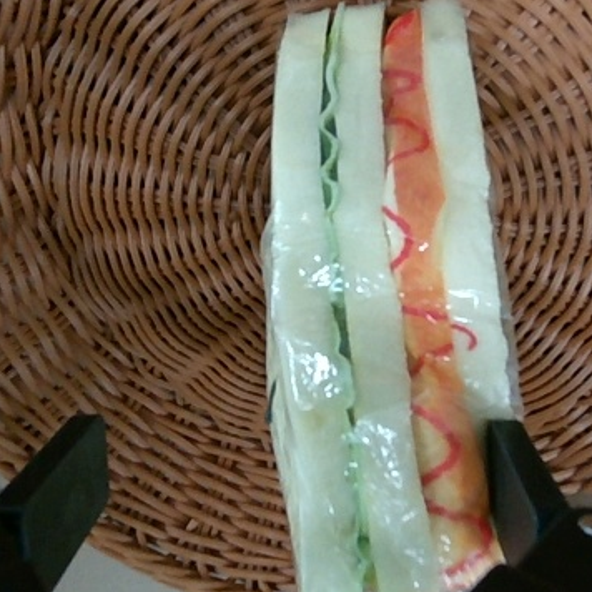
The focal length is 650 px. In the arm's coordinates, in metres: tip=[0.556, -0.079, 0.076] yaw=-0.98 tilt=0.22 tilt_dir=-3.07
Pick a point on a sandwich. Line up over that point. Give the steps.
Sandwich: pixel (386, 295)
Spot straight below the gripper: (300, 426)
Error right in the image ≈ 0.022 m
Error up in the image ≈ 0.042 m
Image right, in the arm's axes = (cos(yaw), sin(yaw)) = (cos(-0.98), sin(-0.98)) = (0.557, -0.830)
Image up, in the arm's axes = (-sin(yaw), cos(yaw)) = (0.830, 0.557)
Move = error right * image right + error up * image up = 0.022 * (0.557, -0.830) + 0.042 * (0.830, 0.557) = (0.047, 0.005) m
Target = tip + move = (0.556, -0.079) + (0.047, 0.005) = (0.603, -0.074) m
Length of the move = sqrt(0.047^2 + 0.005^2) = 0.047 m
Lined up before moving (within 0.02 m)? 0.047 >= 0.02, so no
